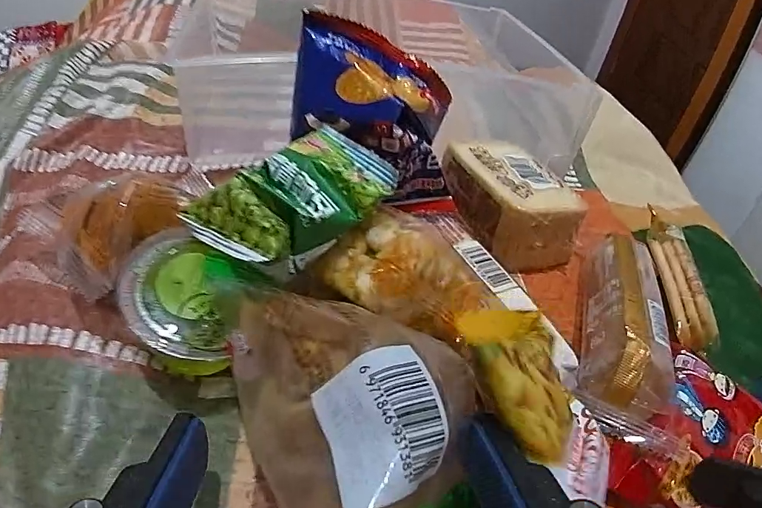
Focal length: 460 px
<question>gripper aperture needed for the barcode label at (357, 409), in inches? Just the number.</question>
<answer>1.0</answer>
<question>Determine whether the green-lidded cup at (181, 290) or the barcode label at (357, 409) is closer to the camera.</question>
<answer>barcode label</answer>
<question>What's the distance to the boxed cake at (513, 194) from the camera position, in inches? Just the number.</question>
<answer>8.0</answer>
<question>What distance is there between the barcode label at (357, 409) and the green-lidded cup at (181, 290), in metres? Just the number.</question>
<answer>0.085</answer>
